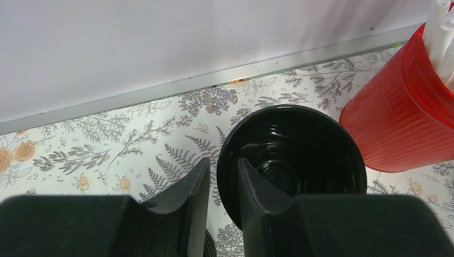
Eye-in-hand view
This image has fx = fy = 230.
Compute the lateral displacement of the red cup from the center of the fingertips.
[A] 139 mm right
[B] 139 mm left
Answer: A
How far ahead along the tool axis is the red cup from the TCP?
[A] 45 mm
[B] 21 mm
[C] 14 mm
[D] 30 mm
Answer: A
